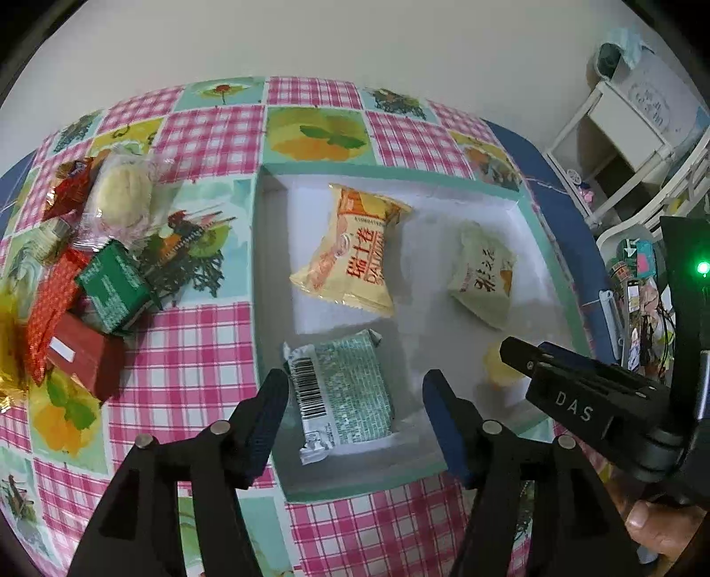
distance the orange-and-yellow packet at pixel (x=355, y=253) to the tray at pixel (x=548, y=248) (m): 0.236
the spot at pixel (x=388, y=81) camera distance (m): 0.313
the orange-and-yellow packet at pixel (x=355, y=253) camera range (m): 0.158
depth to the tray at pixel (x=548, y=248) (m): 0.244
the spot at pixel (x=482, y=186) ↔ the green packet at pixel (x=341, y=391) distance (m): 0.251
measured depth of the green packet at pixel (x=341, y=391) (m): 0.141
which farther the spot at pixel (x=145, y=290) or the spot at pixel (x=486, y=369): spot at pixel (x=486, y=369)
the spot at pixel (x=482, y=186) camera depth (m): 0.250
